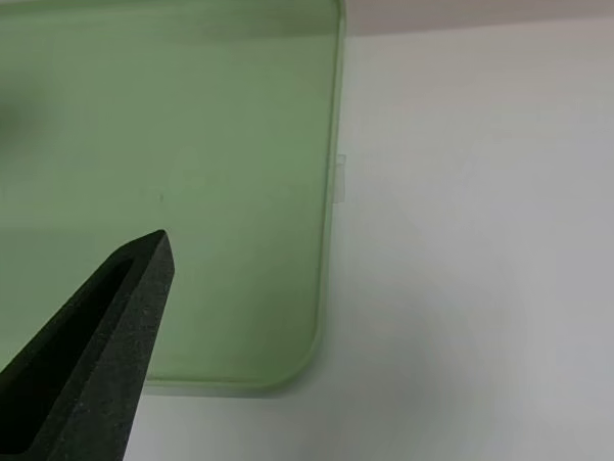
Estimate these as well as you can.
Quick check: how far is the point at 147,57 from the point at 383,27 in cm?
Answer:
15.8 centimetres.
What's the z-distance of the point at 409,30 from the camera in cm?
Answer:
41.8 centimetres.
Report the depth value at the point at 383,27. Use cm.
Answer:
42.4 centimetres.
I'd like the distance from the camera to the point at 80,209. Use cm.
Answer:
42.4 centimetres.
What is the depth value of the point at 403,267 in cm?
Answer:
35.8 centimetres.
